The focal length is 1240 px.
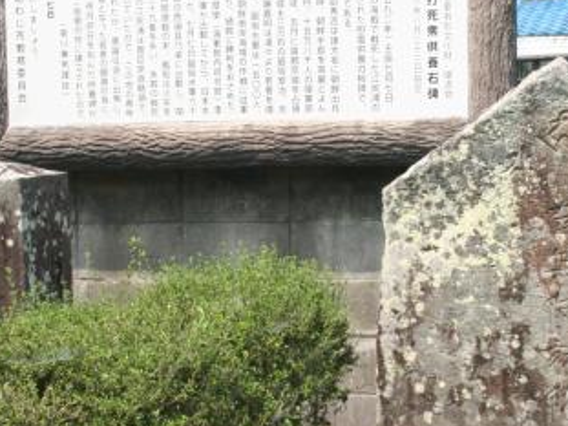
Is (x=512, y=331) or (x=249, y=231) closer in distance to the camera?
(x=512, y=331)

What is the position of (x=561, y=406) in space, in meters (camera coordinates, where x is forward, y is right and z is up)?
(4.04, 0.92, -0.64)

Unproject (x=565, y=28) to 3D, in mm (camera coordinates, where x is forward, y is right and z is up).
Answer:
(19015, 4388, 2882)

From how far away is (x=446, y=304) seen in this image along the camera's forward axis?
13.5ft

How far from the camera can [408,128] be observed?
234 inches

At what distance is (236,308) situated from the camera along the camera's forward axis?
4.18 metres

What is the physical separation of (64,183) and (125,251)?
153 cm

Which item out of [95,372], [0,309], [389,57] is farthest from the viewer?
[389,57]

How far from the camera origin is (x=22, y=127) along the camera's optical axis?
21.3ft

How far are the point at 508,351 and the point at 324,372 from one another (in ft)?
3.32

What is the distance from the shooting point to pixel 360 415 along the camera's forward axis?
6334 millimetres

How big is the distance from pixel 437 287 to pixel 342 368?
1.42 m

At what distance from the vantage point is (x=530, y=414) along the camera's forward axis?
13.4 feet

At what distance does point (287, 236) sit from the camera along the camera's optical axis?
6352 mm

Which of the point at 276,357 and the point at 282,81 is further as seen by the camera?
the point at 282,81

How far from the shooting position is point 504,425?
409 cm

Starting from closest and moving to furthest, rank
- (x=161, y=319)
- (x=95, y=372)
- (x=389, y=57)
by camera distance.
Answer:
(x=95, y=372)
(x=161, y=319)
(x=389, y=57)

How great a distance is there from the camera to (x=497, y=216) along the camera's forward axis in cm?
406

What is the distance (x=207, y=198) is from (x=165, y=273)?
36.3 inches

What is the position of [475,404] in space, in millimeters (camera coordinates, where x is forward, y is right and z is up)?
(4107, 641, -642)

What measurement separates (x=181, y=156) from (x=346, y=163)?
2.73 ft

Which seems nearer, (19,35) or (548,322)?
(548,322)

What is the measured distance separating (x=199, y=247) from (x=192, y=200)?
25 cm
